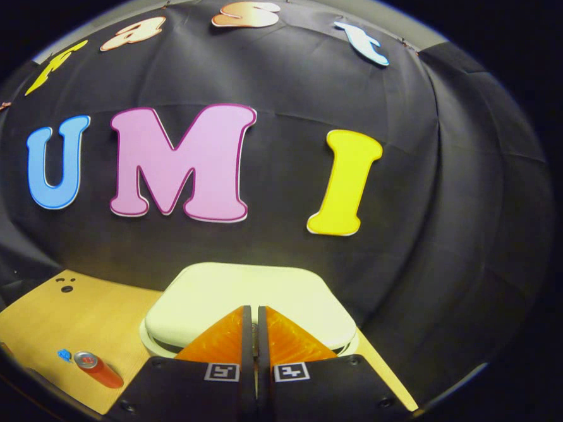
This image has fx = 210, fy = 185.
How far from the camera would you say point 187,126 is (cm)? 37.4cm
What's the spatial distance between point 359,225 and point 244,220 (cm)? 31.0cm
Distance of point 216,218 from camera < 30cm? no
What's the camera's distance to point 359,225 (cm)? 53.0cm
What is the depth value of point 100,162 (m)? 0.338m
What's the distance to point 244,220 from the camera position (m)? 0.470m
